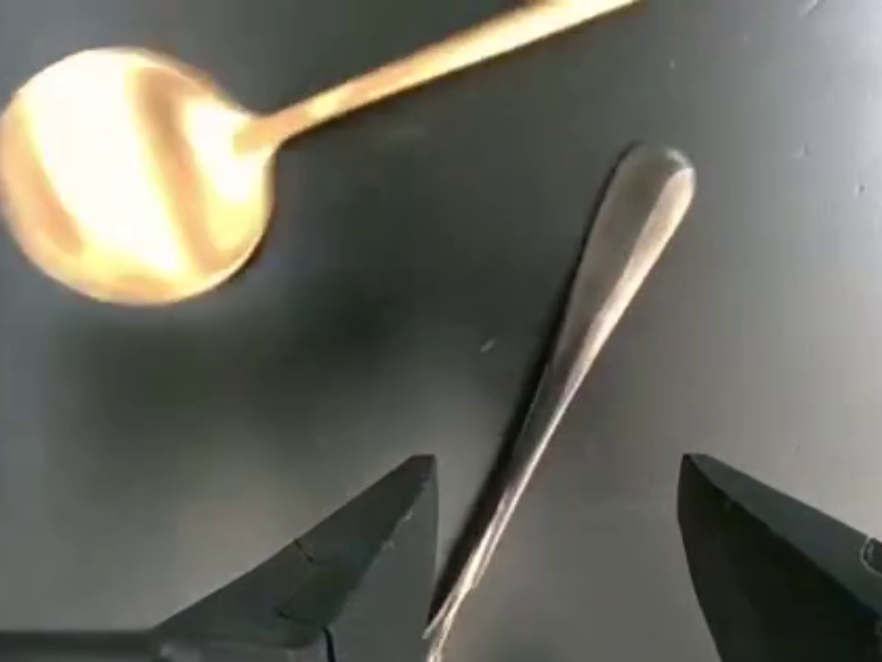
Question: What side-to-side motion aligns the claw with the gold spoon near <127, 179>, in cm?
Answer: 7.9 cm to the left

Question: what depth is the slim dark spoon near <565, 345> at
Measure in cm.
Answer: around 15.3 cm

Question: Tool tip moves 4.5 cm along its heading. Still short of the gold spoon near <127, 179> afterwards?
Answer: no

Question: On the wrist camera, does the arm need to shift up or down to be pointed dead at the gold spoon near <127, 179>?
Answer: up

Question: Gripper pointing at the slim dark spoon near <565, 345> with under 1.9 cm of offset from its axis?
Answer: yes

